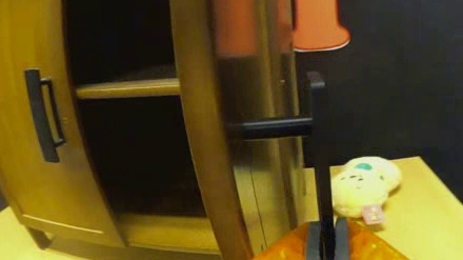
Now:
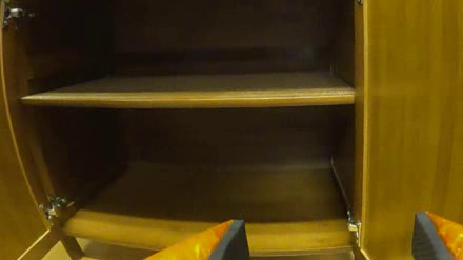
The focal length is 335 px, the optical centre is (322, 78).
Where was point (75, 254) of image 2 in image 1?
[42, 242]
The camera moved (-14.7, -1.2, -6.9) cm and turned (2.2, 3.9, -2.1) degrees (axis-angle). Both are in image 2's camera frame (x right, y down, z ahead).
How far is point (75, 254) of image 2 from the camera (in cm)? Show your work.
In image 1: (42, 242)
Lens distortion: too large to triangulate
Depth by eye ≈ 47.0 cm
